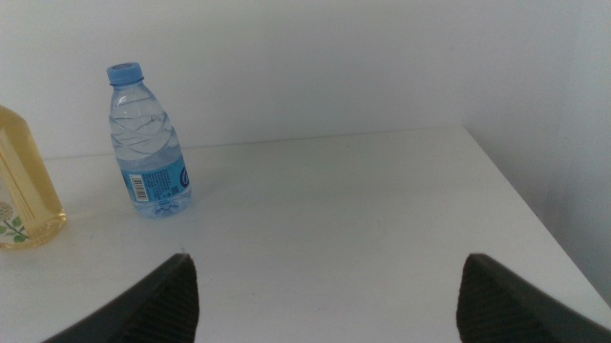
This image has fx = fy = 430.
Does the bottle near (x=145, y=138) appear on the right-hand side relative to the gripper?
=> No
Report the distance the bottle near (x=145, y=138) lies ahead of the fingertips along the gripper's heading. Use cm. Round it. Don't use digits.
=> Thirty-two centimetres
